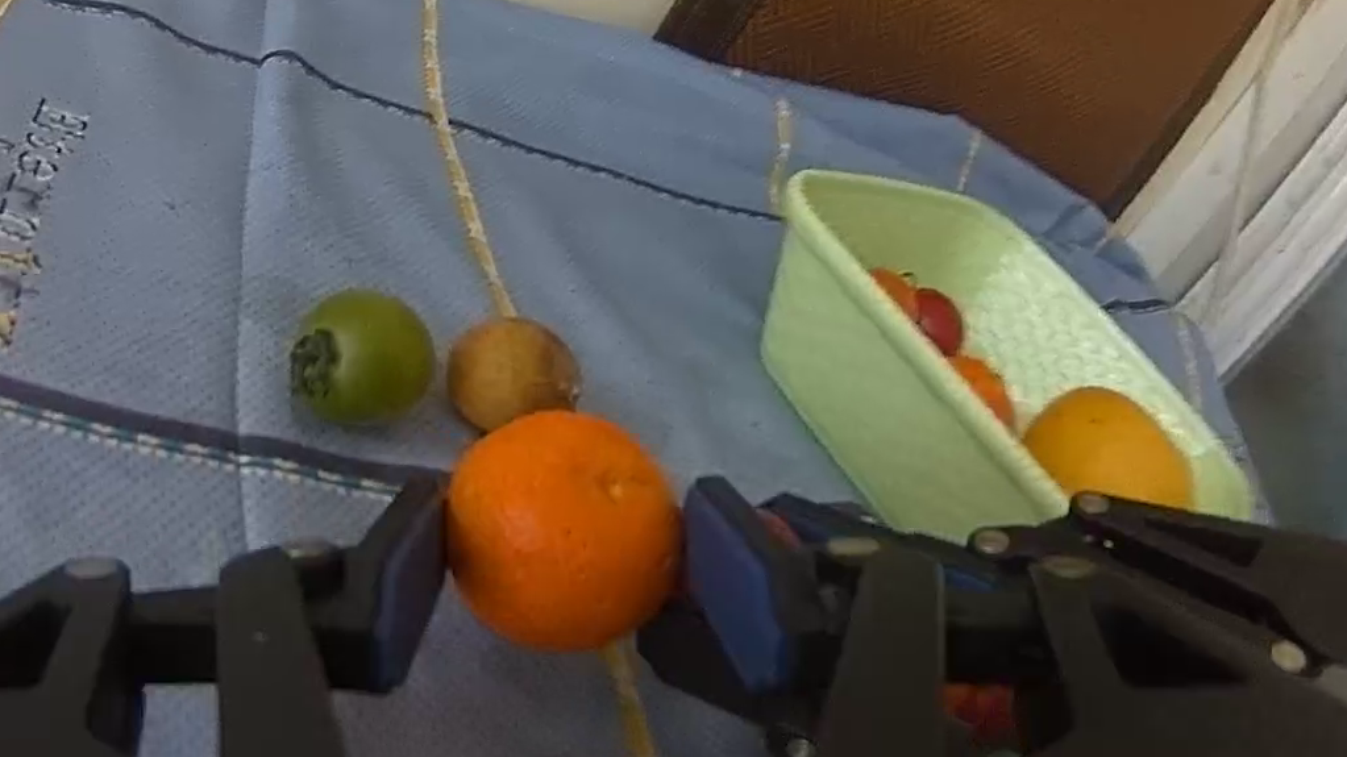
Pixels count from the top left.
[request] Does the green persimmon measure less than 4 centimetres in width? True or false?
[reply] True
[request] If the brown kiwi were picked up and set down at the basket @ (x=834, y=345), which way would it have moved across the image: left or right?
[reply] right
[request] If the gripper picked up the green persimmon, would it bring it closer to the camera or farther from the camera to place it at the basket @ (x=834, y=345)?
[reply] farther
